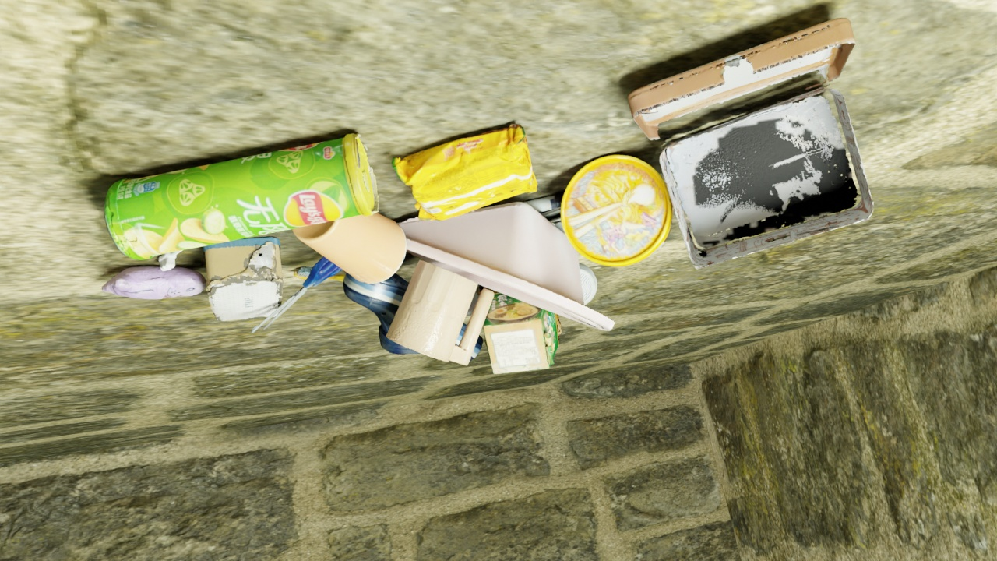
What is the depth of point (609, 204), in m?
0.751
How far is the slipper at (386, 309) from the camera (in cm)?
98.1
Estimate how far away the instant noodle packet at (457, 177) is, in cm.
69.3
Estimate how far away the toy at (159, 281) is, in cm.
82.7
